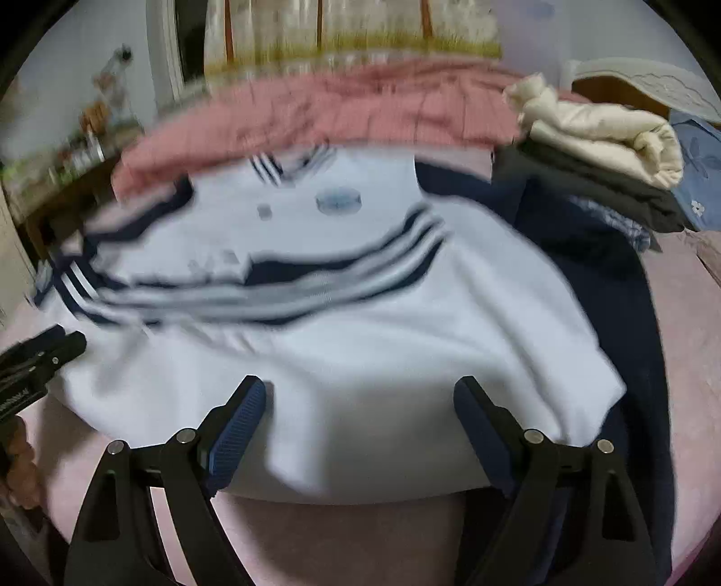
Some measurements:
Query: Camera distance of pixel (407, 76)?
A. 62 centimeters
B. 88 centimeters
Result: A
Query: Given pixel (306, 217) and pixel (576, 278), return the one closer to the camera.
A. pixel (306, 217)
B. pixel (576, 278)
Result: B
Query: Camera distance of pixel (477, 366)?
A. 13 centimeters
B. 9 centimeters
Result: A
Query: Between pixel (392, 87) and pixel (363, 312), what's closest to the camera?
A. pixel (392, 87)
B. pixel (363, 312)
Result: B
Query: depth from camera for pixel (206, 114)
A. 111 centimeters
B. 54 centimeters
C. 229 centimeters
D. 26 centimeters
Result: B
